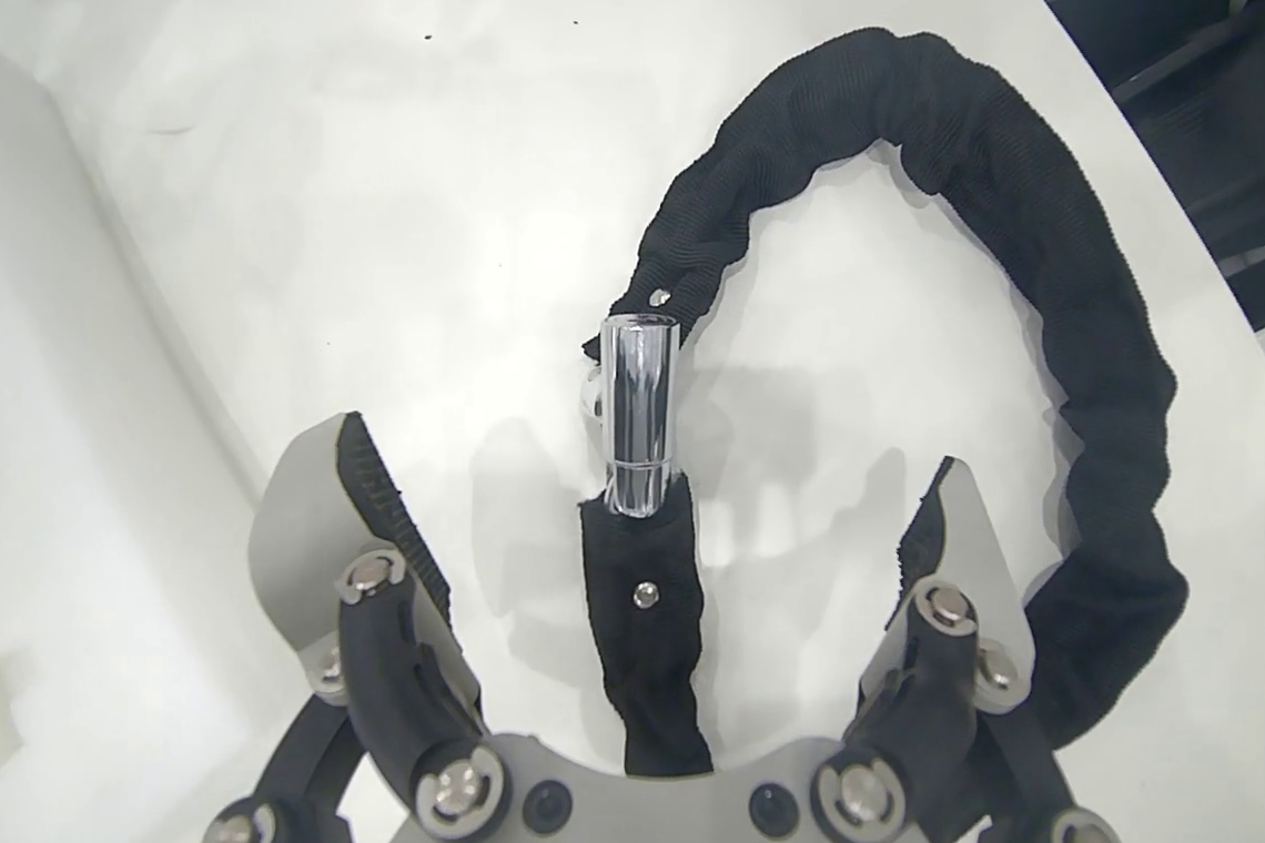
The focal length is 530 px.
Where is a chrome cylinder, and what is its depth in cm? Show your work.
Position in the image: (640, 415)
Endpoints: (637, 517), (640, 313)
Apparent size = √((640 - 637)² + (517 - 313)²) = 204 px
Physical size ≈ 5.0 cm
Distance = focal length × physical size / apparent size = 530 × 5.0 / 204 = 13.0 cm
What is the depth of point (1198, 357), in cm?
14.9
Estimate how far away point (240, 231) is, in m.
0.185
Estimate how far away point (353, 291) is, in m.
0.178
